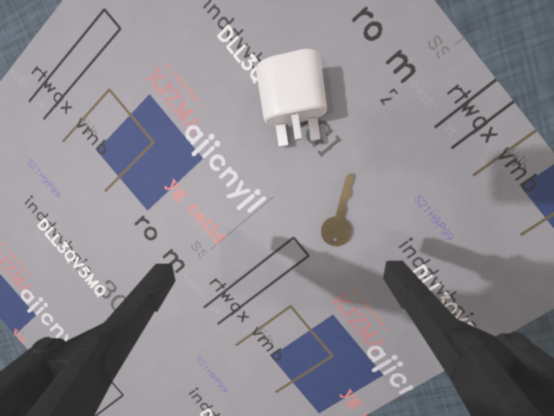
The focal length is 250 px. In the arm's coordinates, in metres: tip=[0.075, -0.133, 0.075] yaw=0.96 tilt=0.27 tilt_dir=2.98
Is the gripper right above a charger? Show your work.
Charger: at (292, 92)
Spot straight below the gripper: (289, 237)
Gap right in the picture ≈ 0.005 m
Gap up in the picture ≈ 0.094 m
Picture right, in the arm's axes = (cos(yaw), sin(yaw)) = (cos(0.96), sin(0.96)) = (0.574, 0.819)
Picture up, in the arm's axes = (-sin(yaw), cos(yaw)) = (-0.819, 0.574)
Move = gap right · picture right + gap up · picture up = 0.005 · (0.574, 0.819) + 0.094 · (-0.819, 0.574) = (-0.074, 0.058) m
Target = tip + move = (0.075, -0.133) + (-0.074, 0.058) = (0.001, -0.075) m
Distance to move = √((-0.074)² + 0.058²) = 0.094 m
Lined up (within 0.02 m)? 0.094 ≥ 0.02, so no
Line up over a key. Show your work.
Key: at (338, 221)
Spot straight below the gripper: (289, 237)
Gap right in the picture ≈ 0.036 m
Gap up in the picture ≈ 0.013 m
Picture right, in the arm's axes = (cos(yaw), sin(yaw)) = (cos(0.96), sin(0.96)) = (0.574, 0.819)
Picture up, in the arm's axes = (-sin(yaw), cos(yaw)) = (-0.819, 0.574)
Move = gap right · picture right + gap up · picture up = 0.036 · (0.574, 0.819) + 0.013 · (-0.819, 0.574) = (0.010, 0.037) m
Target = tip + move = (0.075, -0.133) + (0.010, 0.037) = (0.085, -0.096) m
Distance to move = √(0.010² + 0.037²) = 0.038 m
Lined up to begin with (within 0.02 m)? 0.038 ≥ 0.02, so no
